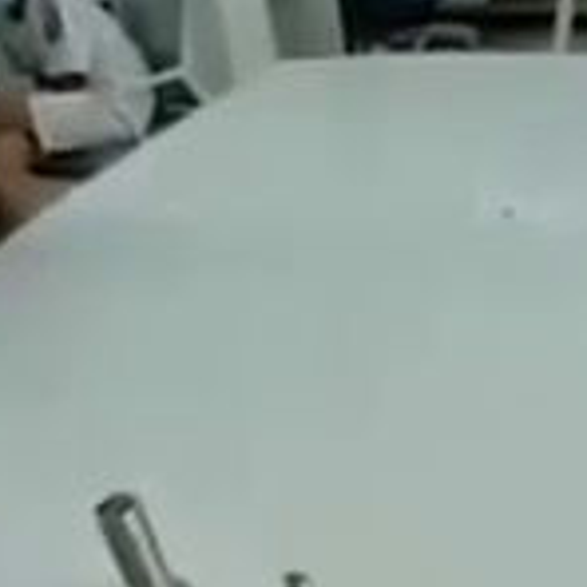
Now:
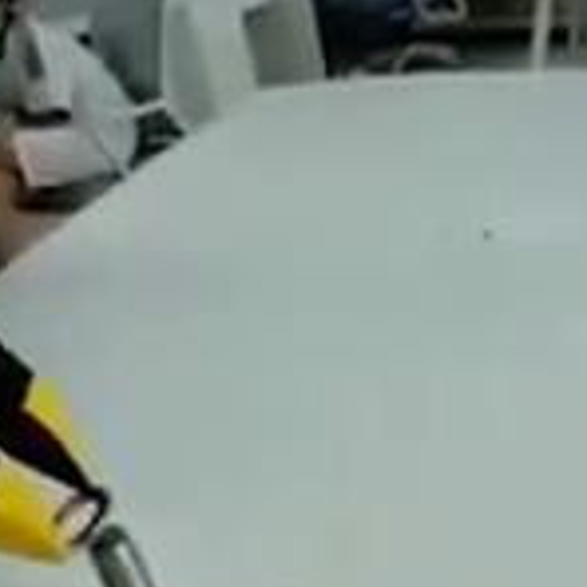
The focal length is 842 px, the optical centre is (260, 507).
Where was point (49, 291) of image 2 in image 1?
[57, 258]
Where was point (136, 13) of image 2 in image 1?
out of view
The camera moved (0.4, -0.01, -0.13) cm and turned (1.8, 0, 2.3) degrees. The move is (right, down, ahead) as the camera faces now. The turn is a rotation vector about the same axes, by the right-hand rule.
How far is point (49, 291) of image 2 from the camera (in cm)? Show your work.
In image 1: (57, 258)
Lens distortion: too large to triangulate
Depth by eye ≈ 73.4 cm
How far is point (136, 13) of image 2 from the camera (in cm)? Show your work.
In image 1: out of view, so can't triangulate
Depth by eye ≈ 251.2 cm
